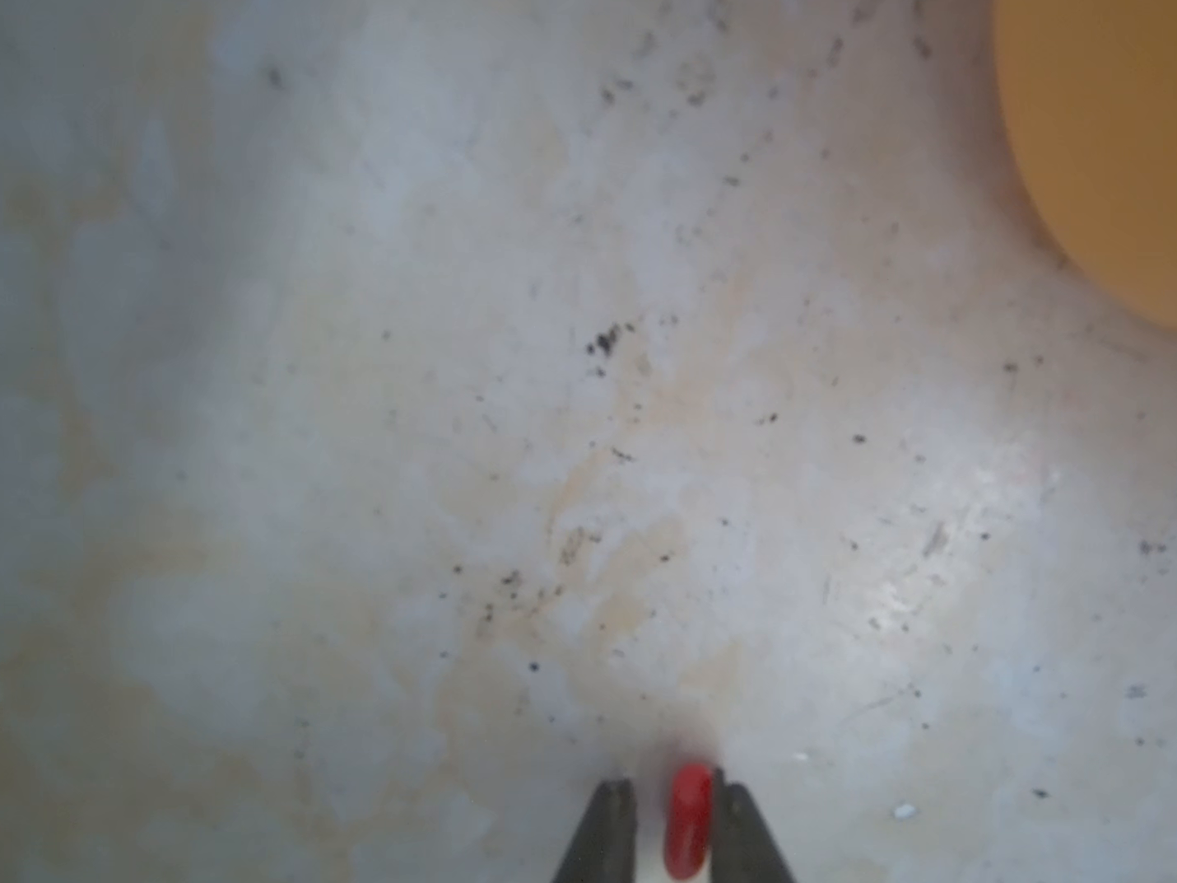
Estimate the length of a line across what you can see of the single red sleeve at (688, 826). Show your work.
Actual size ≈ 2.0 cm
Edges: (684, 881), (693, 762)
Apparent size = √((693 − 684)² + (881 − 762)²) = 119 px
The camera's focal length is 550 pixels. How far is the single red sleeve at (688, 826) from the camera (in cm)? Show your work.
Distance from the camera = focal length × actual size / apparent size = 550 × 2.0 / 119 = 9.2 cm
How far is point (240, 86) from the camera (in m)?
0.067
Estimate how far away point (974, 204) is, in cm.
7.5
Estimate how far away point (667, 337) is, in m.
0.078
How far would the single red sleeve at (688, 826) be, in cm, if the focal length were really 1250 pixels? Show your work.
Distance from the camera = focal length × actual size / apparent size = 1250 × 2.0 / 119 = 21.0 cm
